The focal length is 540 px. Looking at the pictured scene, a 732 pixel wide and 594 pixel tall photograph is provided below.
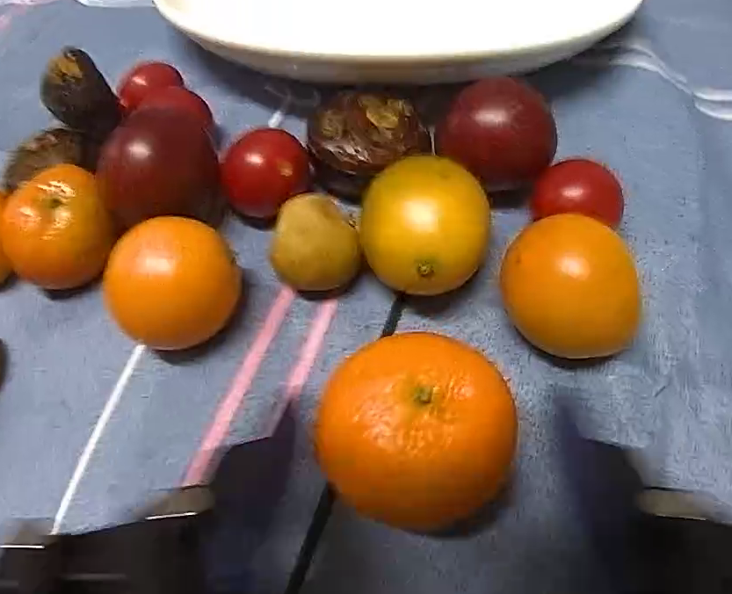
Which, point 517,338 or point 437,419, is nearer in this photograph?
point 437,419

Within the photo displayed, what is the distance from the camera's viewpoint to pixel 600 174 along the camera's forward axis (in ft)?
0.487

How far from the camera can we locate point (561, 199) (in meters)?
0.148

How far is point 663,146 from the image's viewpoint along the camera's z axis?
0.596 ft

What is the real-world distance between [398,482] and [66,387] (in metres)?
0.112

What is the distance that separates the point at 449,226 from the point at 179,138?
0.284 ft

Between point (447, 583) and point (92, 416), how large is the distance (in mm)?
109

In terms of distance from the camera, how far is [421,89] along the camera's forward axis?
0.647 feet

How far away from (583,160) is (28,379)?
0.192 meters

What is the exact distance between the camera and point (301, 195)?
0.517 feet

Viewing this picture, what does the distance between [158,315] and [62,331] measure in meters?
0.055

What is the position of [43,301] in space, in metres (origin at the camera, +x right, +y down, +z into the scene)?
(-0.115, 0.003, 0.168)

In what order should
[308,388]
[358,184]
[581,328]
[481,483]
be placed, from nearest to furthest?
[481,483]
[581,328]
[308,388]
[358,184]

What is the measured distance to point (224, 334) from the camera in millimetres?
157

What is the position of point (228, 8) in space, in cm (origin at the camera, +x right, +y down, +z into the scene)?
(-7.5, -14.7, 24.5)

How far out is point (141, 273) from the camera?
0.134 meters

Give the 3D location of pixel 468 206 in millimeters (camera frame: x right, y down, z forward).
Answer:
(26, -23, 137)

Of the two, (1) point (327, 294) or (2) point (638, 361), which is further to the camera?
(1) point (327, 294)

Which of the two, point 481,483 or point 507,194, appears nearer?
point 481,483

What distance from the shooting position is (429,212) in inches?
5.35

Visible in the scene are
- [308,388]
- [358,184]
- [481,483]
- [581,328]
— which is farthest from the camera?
[358,184]

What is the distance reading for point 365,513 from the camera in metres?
0.113

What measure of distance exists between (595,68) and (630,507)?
197 mm
